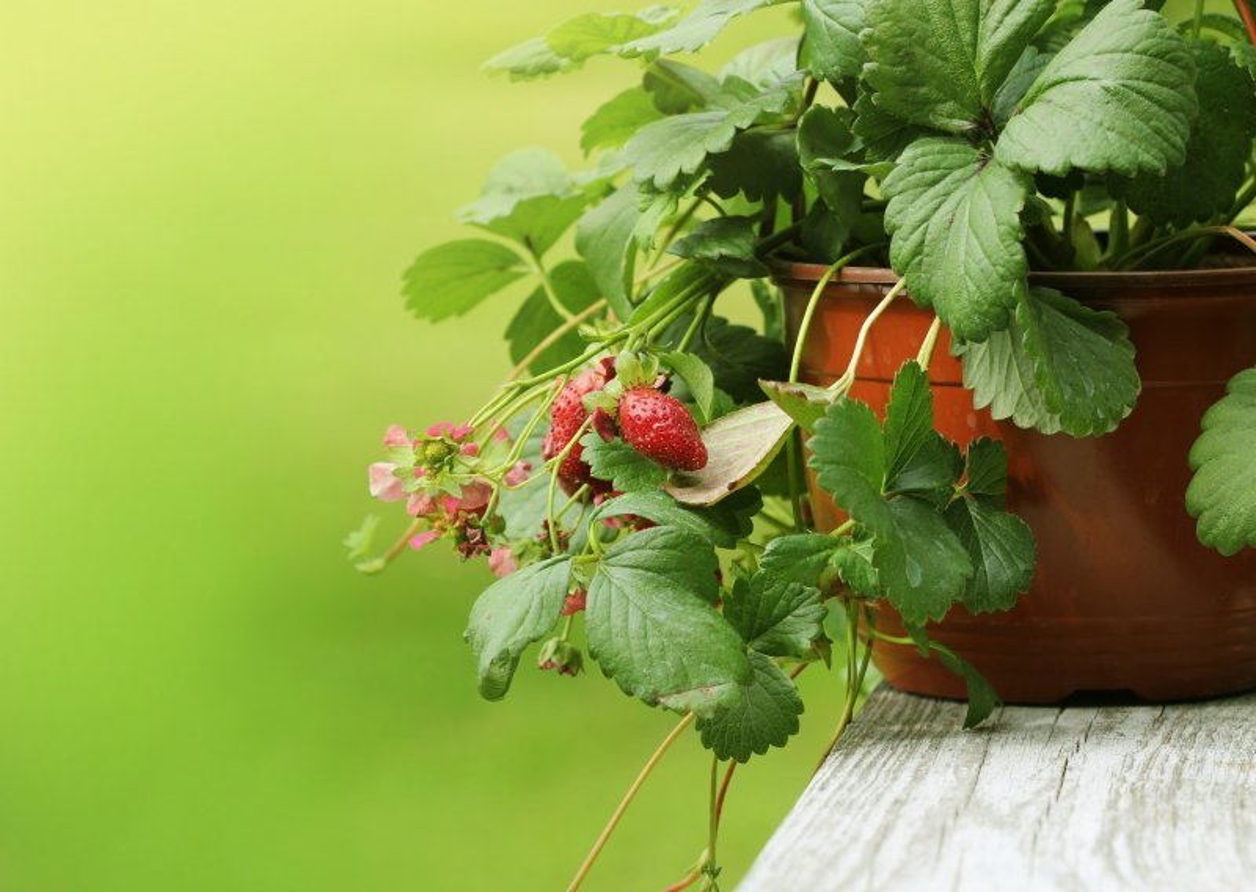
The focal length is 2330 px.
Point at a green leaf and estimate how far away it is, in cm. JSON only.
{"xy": [958, 233], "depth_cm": 59.6}
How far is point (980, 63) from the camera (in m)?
0.614
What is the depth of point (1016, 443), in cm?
65.6
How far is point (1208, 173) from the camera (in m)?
0.657
